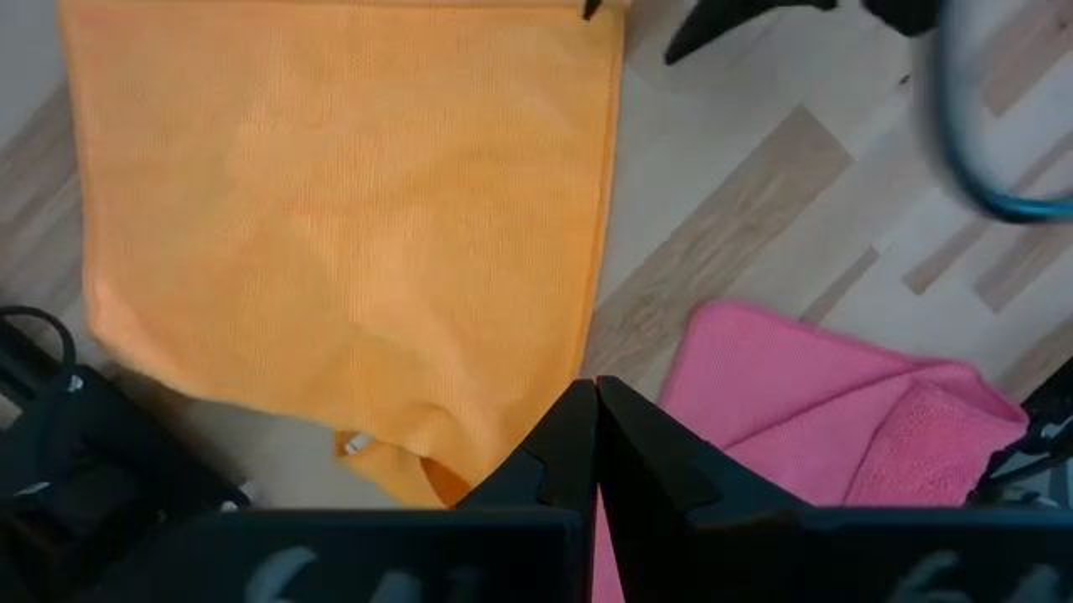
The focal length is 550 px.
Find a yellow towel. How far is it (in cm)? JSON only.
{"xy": [344, 149], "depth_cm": 30.2}
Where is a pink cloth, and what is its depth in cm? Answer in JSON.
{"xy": [869, 426], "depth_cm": 32.4}
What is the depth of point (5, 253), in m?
0.30
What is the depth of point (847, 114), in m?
0.31
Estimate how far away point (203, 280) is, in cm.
30.4
